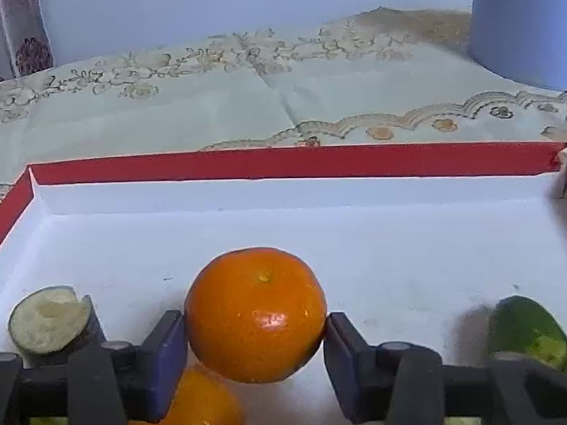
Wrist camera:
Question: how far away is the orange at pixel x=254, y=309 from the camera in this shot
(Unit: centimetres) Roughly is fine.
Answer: 14cm

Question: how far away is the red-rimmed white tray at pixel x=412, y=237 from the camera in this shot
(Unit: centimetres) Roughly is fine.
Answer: 25cm

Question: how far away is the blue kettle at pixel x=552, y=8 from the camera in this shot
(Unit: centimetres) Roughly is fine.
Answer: 37cm

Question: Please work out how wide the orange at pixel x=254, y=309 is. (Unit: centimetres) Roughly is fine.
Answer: 4cm

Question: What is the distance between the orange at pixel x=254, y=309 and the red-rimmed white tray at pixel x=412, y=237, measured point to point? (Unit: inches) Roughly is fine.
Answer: 6in

